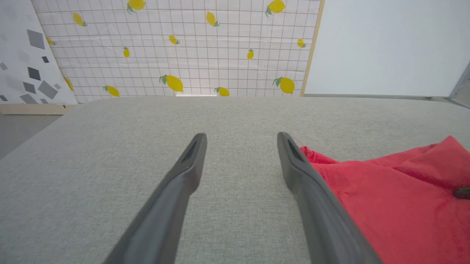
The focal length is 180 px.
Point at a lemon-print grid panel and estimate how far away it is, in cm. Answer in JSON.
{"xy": [183, 47], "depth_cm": 83.7}
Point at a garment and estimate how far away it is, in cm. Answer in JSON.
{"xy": [386, 198], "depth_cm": 18.9}
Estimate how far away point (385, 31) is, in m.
0.966
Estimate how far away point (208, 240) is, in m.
0.169
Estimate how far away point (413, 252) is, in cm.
15.1
